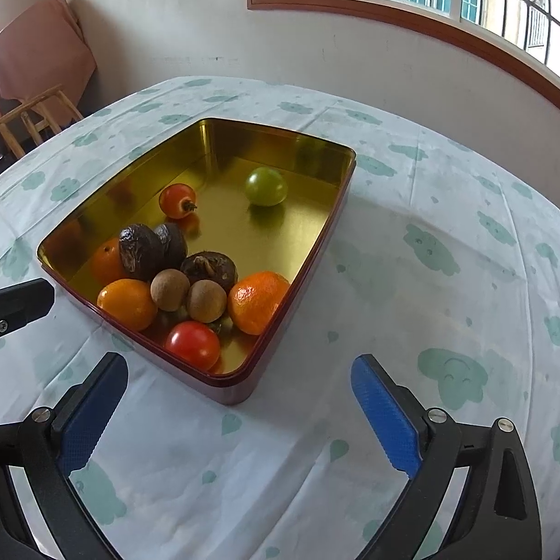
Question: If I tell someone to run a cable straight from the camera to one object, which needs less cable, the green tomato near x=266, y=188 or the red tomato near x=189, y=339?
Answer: The red tomato.

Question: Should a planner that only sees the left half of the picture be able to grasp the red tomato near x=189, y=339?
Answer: Yes.

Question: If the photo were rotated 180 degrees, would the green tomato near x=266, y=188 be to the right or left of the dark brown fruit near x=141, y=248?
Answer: Left.

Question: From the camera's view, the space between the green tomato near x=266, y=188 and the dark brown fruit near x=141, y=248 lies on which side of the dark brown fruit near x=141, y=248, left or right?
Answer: Right.

